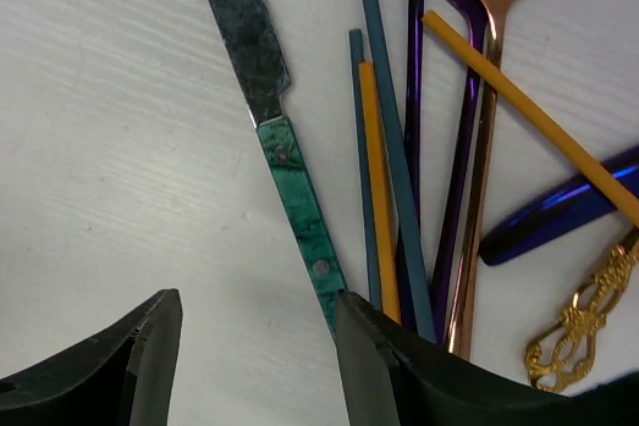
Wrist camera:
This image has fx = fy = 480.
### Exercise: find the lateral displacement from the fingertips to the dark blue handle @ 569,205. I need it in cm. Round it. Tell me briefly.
Maybe 10 cm to the right.

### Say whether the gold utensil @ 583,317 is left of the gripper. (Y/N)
N

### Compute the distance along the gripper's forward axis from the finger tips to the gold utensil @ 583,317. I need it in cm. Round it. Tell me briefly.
About 1 cm along the axis.

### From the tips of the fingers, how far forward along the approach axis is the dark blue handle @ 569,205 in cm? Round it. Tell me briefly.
3 cm or so.

